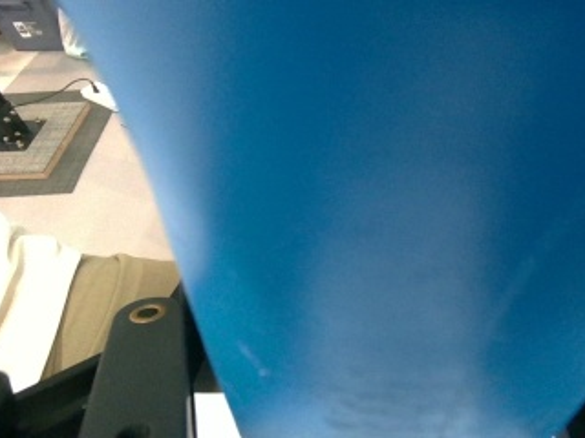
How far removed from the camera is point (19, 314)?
0.31 meters

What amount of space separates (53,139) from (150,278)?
1298 mm

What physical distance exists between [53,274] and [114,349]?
325mm

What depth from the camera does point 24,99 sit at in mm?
1623

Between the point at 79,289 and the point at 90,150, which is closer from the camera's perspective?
the point at 79,289

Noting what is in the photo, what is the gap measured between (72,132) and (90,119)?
0.10 metres

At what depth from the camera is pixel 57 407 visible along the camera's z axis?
0.236ft

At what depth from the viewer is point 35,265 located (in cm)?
34.6

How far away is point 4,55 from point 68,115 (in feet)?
2.43

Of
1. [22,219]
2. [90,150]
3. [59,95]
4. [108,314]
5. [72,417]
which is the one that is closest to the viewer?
[72,417]

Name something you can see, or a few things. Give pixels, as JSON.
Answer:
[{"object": "blue wall", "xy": [406, 199]}]

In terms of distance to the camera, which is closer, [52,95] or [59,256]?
[59,256]

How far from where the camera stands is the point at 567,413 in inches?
2.58

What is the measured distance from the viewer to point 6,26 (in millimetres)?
1866

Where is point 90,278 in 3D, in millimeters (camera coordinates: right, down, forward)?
(-172, 51, 350)

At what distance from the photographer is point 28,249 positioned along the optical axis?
1.171 feet

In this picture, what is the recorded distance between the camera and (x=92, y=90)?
1.59 meters

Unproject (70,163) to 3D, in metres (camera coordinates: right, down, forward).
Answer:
(-0.733, -0.185, 1.358)
